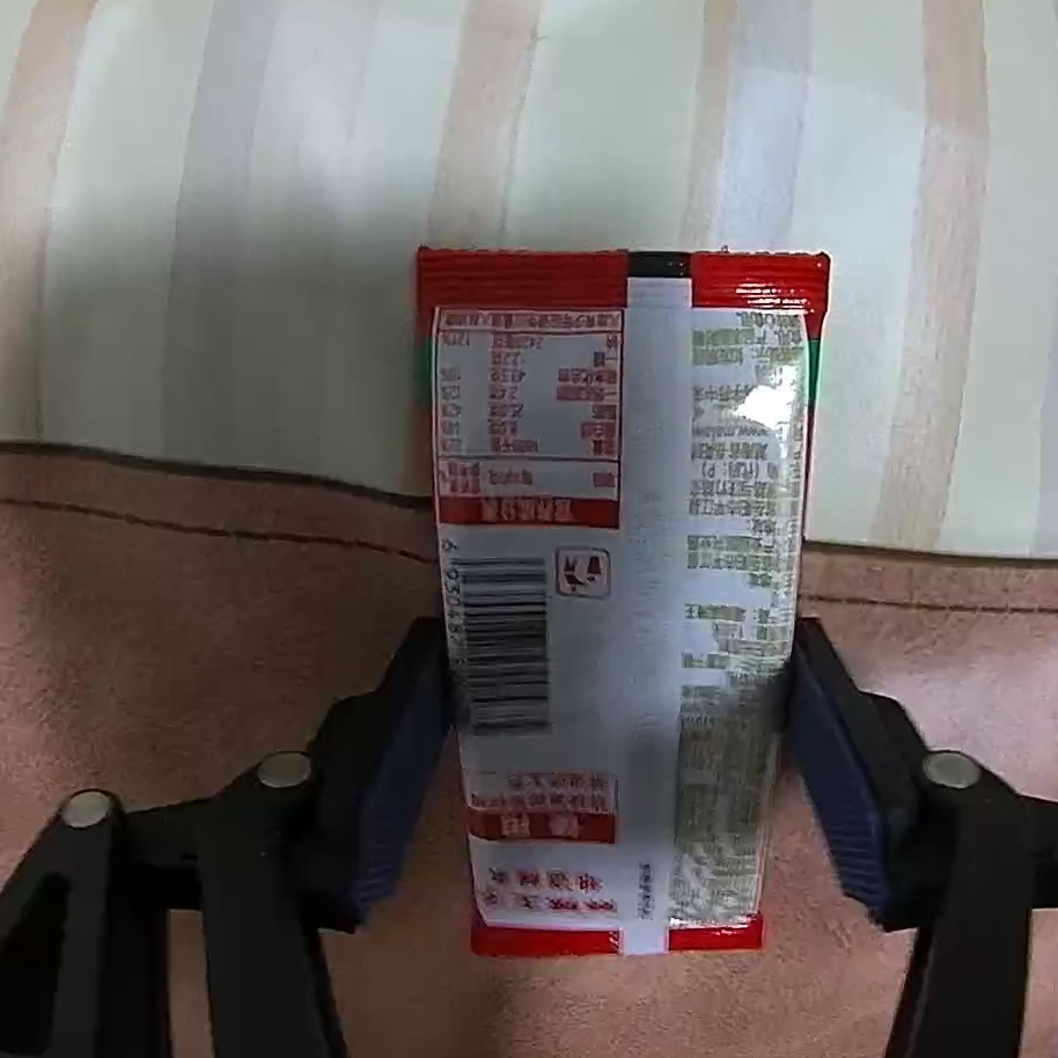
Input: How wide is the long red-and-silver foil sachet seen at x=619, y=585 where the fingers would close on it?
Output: 0.052m
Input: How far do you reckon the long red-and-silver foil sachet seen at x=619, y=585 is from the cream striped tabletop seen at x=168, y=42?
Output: 0.117m
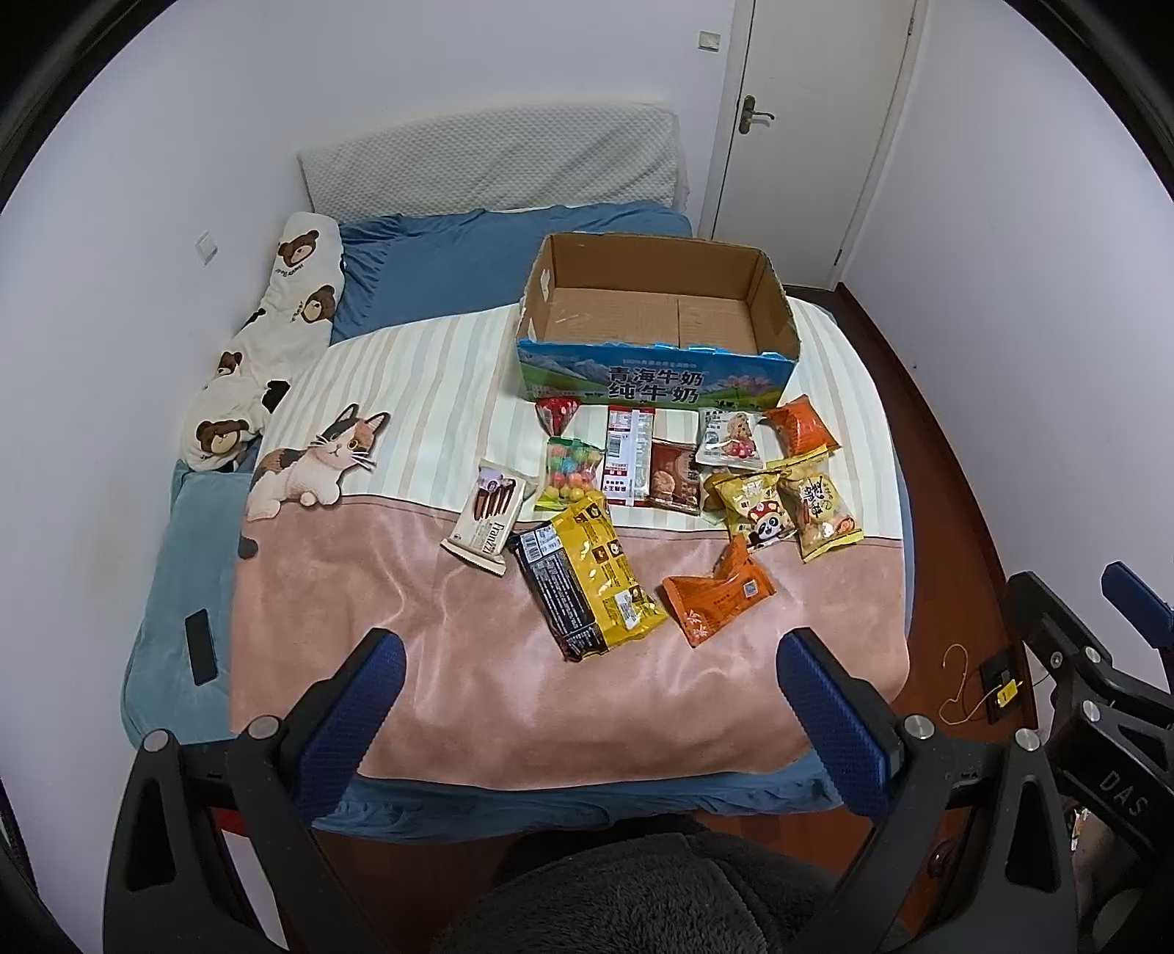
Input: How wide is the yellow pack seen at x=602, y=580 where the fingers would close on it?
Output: 0.101m
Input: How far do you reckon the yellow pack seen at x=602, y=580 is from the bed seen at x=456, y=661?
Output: 0.176m
